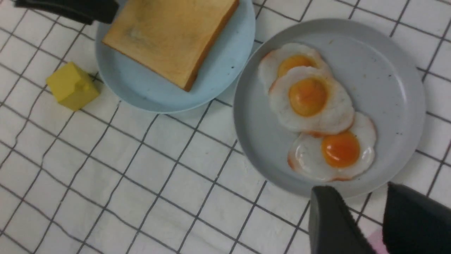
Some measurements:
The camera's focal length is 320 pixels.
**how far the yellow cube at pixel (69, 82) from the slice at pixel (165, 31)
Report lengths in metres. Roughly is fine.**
~0.12 metres

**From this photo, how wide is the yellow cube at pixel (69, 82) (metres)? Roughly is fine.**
Approximately 0.04 metres.

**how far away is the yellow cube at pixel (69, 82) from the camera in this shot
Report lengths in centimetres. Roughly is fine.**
I'd estimate 35 centimetres.

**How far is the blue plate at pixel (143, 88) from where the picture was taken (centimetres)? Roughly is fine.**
That's 37 centimetres.

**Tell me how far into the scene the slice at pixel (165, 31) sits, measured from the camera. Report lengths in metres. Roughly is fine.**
I'd estimate 0.36 metres.

